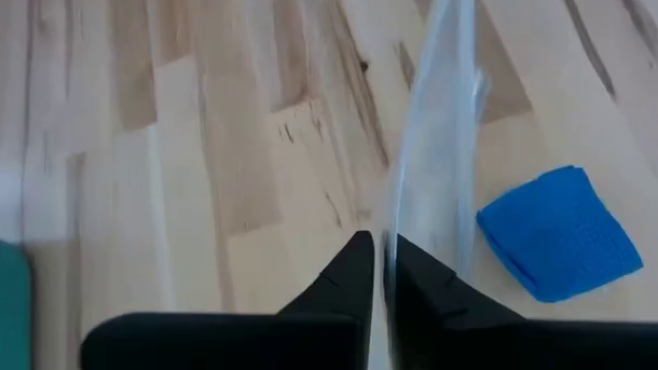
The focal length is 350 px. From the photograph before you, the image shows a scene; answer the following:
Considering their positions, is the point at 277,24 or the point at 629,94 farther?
the point at 277,24

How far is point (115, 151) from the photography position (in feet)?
0.931

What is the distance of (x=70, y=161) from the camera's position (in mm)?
291

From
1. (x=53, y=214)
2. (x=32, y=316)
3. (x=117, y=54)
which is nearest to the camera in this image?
(x=32, y=316)

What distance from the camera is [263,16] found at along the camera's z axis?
290mm

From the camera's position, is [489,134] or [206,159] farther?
[206,159]

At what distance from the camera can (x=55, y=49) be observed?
33.4 cm

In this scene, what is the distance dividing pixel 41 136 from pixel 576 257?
0.401 metres

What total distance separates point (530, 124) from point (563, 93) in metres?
0.030

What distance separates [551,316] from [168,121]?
29.5 centimetres

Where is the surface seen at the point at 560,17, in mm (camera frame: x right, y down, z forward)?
(158, -114, 235)

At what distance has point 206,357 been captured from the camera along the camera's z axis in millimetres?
36

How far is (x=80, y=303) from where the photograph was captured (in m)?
0.252

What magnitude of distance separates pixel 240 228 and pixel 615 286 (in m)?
0.227

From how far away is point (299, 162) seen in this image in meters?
0.247

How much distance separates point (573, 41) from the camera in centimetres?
22.8

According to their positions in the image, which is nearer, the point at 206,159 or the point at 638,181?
the point at 638,181

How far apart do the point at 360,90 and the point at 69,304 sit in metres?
0.263

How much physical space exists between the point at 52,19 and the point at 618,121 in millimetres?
486

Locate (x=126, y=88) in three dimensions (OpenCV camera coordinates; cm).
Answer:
(-17.4, -8.2, 30.0)

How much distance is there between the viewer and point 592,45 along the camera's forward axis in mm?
225

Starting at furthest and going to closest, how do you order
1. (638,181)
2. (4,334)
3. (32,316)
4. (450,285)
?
(32,316) > (4,334) > (638,181) > (450,285)

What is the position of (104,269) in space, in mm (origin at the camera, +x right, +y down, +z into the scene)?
(-165, 62, 256)
